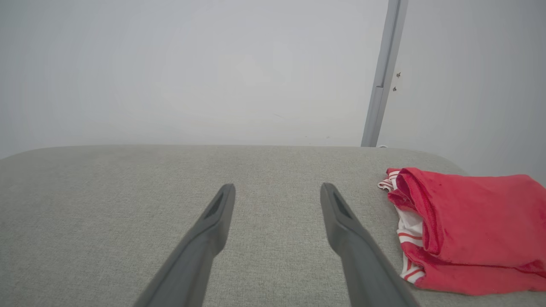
For this image, is the camera closer to the post @ <383, 76> or not, when compared with the garment @ <469, 227>?
Answer:
No
From where this photo was taken, how far away is the spot at pixel <123, 152>? Reply in plain English.
Answer:
Around 45.5 cm.
Which object, the spot at pixel <100, 172> or the spot at pixel <55, 91>, has more distance to the camera? Reply in plain English.
Answer:
The spot at pixel <55, 91>.
